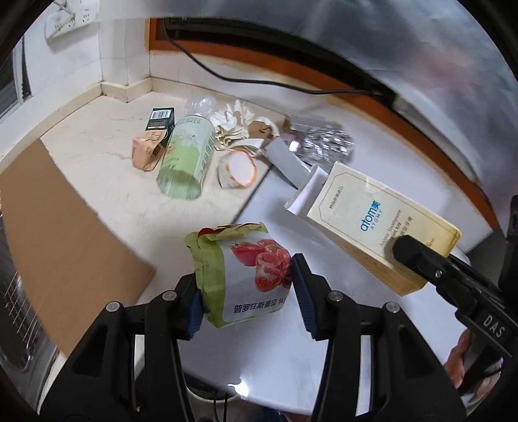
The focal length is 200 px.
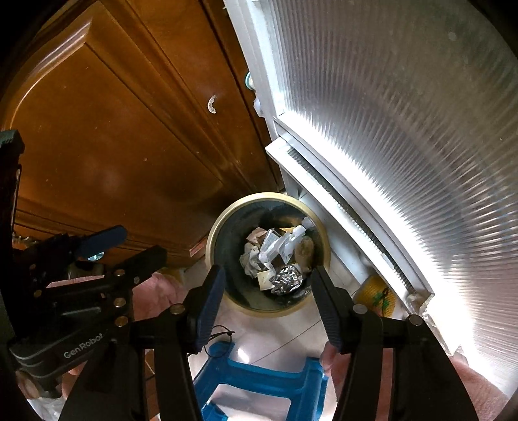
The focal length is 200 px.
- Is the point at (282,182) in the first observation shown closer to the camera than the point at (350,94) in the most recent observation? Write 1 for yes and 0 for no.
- 0
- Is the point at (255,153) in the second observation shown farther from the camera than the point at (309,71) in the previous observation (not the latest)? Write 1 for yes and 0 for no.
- 1
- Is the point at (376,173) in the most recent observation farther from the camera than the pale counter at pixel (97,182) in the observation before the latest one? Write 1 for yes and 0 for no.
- 0
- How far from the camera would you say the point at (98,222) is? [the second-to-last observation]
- 7.1 in
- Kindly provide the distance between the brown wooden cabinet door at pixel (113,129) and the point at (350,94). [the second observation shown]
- 8.0 in
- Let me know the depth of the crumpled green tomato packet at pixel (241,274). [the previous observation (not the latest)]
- 3.7 in
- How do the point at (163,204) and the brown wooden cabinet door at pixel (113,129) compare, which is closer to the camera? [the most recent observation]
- the brown wooden cabinet door at pixel (113,129)
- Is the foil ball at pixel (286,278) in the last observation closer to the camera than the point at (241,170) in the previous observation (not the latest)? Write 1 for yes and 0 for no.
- 0
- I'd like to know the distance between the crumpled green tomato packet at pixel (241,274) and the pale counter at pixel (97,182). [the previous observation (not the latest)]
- 10.2 in
